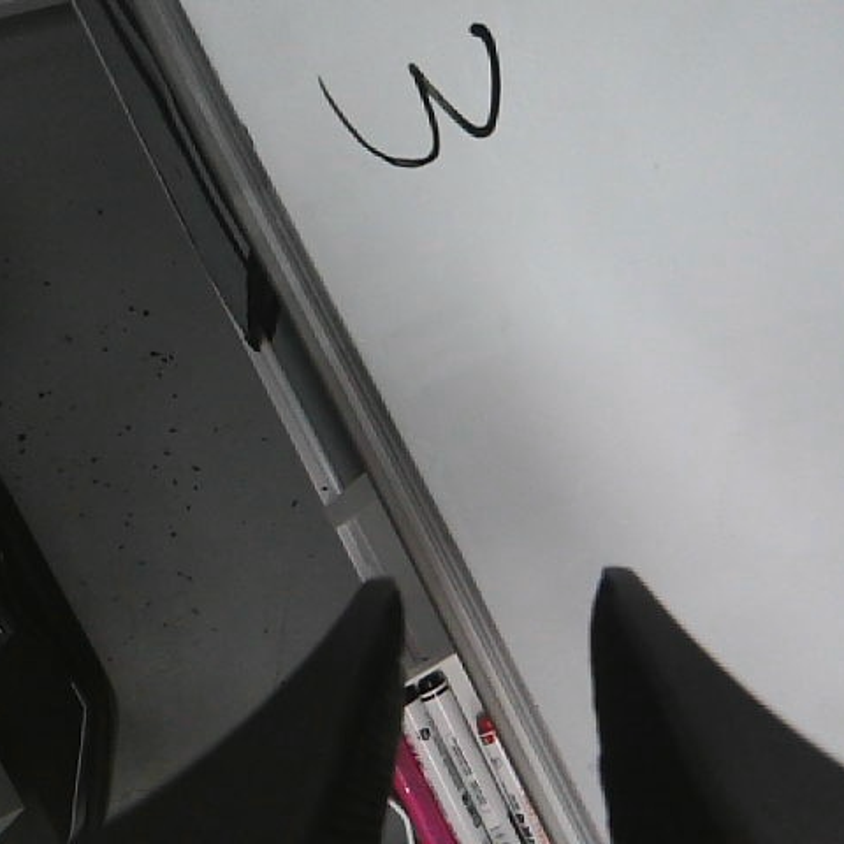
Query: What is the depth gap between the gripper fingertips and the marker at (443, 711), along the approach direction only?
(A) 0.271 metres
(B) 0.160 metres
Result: (A) 0.271 metres
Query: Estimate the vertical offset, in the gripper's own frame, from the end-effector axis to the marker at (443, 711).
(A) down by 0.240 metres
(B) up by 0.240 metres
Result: (A) down by 0.240 metres
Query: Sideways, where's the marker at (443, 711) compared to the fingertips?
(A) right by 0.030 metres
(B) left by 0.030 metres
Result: (B) left by 0.030 metres
